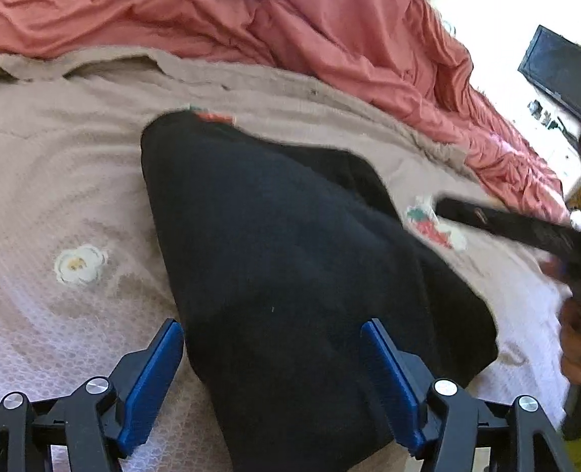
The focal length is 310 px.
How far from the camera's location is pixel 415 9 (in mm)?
541

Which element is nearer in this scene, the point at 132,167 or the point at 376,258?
the point at 376,258

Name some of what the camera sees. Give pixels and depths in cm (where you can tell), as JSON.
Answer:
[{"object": "crumpled red duvet", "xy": [219, 2], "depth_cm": 40.0}, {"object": "beige printed bedspread", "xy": [17, 209], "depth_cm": 14.9}, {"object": "black box", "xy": [568, 73]}, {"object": "black garment", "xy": [295, 280], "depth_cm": 12.4}]

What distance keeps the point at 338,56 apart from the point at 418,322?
51.0 centimetres

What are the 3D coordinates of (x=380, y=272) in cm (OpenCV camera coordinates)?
(4.5, 1.8, 15.1)

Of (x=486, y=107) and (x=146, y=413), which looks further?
(x=486, y=107)

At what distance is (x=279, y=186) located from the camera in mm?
163

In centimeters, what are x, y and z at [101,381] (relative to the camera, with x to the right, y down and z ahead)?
(-5.0, 3.8, 6.5)

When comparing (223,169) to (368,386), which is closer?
(368,386)

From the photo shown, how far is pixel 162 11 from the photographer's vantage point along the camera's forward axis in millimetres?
365

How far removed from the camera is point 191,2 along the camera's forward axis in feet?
1.24

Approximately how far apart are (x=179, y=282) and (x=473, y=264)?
13.00 inches

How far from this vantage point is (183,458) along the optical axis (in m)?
0.10

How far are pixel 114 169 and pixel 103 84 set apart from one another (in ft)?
0.60

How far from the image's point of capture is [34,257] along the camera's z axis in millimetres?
135

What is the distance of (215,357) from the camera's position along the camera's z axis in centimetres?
10.8

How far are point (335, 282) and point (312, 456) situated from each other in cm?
7.2

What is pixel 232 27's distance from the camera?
1.417 feet
